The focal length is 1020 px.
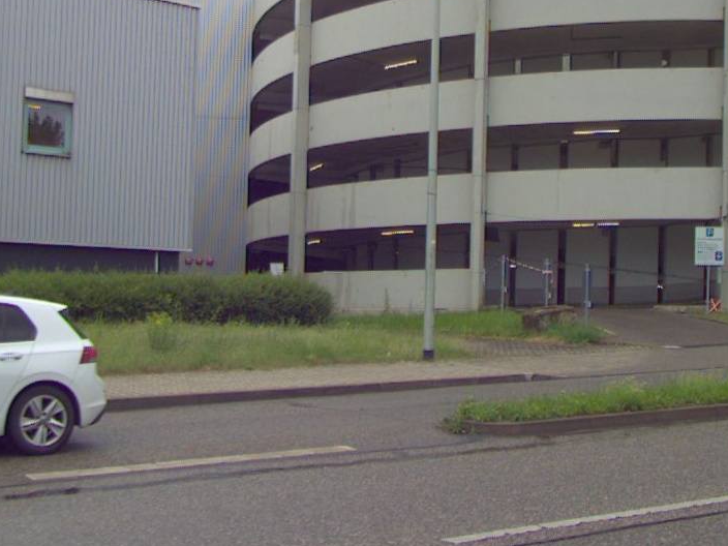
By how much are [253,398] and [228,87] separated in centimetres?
3111

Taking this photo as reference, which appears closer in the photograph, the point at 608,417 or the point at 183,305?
the point at 608,417

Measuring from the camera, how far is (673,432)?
10.4 metres

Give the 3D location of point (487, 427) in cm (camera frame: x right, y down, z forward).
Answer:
(124, 152, 1058)

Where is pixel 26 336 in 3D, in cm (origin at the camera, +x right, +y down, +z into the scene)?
(-308, 55, 906)

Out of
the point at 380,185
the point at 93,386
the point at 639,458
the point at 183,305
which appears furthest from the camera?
the point at 380,185

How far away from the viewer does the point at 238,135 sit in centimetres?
4273

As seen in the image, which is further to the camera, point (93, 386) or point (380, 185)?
point (380, 185)

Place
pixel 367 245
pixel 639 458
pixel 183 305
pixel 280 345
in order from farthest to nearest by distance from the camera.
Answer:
pixel 367 245, pixel 183 305, pixel 280 345, pixel 639 458

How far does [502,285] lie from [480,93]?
7339 millimetres

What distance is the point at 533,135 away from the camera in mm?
35899

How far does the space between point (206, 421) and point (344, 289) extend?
23.7 metres

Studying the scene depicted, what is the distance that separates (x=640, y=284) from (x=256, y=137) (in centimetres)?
1530

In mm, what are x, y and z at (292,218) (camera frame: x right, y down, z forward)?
(-2602, -1844, 35991)

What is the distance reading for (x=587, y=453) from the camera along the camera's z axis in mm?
9002

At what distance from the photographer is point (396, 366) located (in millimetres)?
16199

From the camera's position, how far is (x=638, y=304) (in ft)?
99.1

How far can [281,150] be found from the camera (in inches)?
1536

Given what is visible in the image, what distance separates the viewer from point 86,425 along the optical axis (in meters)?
9.36

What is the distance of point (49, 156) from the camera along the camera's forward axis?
26.8 meters

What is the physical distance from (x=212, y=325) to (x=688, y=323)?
13262 millimetres

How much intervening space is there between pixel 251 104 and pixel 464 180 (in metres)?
15.6

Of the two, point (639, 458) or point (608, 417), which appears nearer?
point (639, 458)
